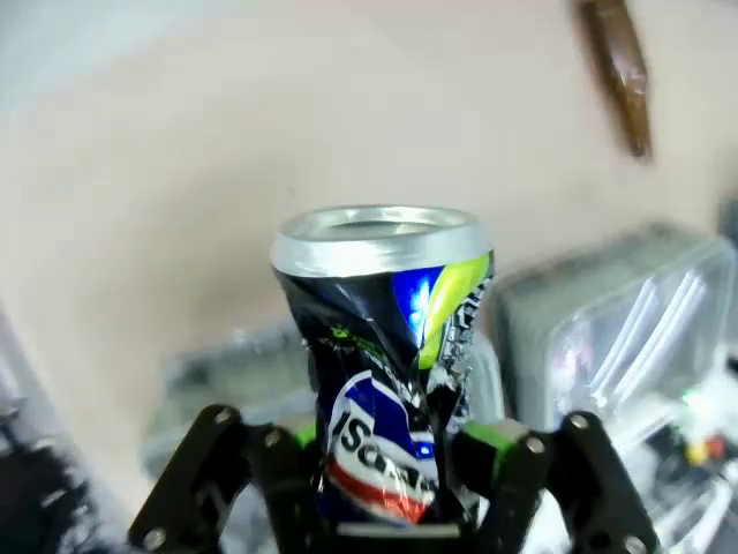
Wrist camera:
In this image, the depth of the point at (567, 249) is roughly 0.404 m.
In this image, the depth of the point at (675, 156) is roughly 0.398 m.
In this image, the depth of the point at (160, 444) is roughly 0.269 m.
In this image, the depth of the point at (684, 210) is roughly 0.426 m.
In this image, the depth of the point at (516, 282) is roughly 0.402 m.
In this image, the depth of the point at (186, 240) is roughly 0.329 m.
From the lens, the point at (404, 523) is about 0.101 m away.
